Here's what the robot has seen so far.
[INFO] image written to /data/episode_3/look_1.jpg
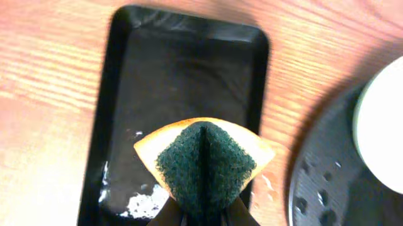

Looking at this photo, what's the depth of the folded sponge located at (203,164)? 7.2 cm
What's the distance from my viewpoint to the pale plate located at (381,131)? 27.6 cm
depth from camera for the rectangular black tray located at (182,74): 27.0 cm
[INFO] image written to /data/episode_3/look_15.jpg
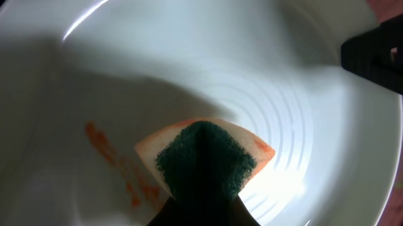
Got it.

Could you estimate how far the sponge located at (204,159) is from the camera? 7.0 cm
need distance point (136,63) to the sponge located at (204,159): 5.2 cm
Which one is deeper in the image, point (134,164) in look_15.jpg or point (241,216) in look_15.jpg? Point (134,164) in look_15.jpg
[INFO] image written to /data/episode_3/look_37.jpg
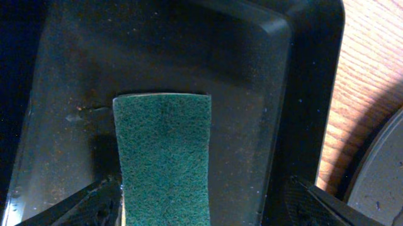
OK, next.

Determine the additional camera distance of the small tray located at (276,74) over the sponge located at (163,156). 3.9 cm
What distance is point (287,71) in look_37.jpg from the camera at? 16.9 cm
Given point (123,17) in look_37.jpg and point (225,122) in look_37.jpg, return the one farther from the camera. Point (225,122) in look_37.jpg
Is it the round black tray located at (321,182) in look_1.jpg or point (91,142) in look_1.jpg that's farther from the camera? The round black tray located at (321,182) in look_1.jpg
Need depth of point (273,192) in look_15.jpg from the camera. 12.4 cm
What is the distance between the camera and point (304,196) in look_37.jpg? 8.5 cm
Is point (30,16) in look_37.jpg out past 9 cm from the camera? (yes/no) Yes
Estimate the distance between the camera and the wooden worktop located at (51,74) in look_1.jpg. 25.9 cm
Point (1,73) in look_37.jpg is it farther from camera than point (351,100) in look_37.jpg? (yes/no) No
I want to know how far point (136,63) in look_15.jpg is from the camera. 9.0 cm
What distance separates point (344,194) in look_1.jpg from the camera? 28.2 cm
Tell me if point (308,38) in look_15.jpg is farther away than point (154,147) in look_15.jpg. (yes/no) Yes
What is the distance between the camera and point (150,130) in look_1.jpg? 26.5 cm
